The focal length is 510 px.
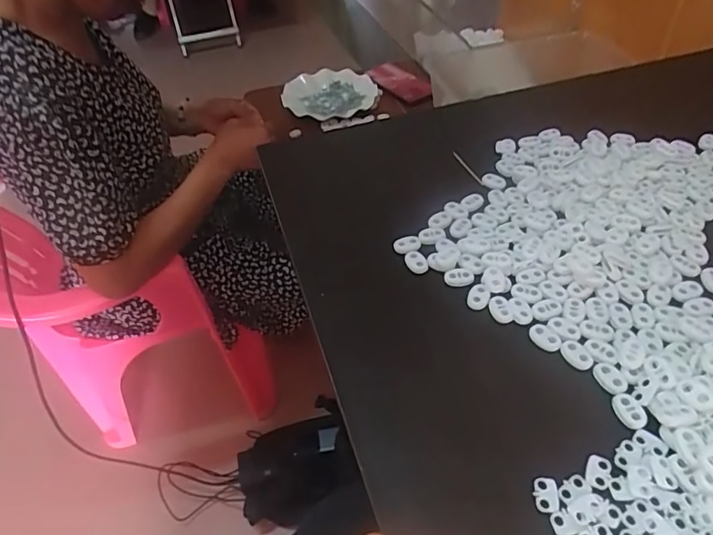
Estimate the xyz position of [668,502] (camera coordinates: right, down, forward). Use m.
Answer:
(0.170, 0.128, 0.279)

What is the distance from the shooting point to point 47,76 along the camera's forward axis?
62.1cm

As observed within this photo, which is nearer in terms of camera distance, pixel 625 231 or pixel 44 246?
pixel 625 231

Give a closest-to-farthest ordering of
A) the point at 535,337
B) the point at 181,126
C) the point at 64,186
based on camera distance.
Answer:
1. the point at 535,337
2. the point at 64,186
3. the point at 181,126

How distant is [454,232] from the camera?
433 mm

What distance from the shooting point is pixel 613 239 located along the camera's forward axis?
15.99 inches

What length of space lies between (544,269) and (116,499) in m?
1.125

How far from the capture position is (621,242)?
0.405 m

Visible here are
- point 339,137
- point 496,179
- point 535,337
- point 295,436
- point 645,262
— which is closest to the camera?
point 535,337

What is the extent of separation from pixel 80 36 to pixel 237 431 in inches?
31.99

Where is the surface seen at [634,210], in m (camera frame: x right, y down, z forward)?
(0.234, -0.048, 0.431)

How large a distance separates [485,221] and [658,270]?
0.135 metres

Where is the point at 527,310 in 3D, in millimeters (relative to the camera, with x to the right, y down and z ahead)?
(124, 31, 371)

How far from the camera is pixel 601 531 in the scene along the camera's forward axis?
10.66 inches

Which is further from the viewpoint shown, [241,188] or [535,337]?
[241,188]

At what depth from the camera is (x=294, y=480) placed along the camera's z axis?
100.0 cm

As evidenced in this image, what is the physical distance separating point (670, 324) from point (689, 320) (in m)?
0.013

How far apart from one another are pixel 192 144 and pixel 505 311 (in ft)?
2.773

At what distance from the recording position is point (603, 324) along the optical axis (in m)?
0.358

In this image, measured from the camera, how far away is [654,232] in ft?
1.360

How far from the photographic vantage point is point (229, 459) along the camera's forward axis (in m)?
1.129

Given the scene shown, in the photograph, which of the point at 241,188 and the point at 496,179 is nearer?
the point at 496,179

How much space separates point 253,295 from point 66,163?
1.260 ft
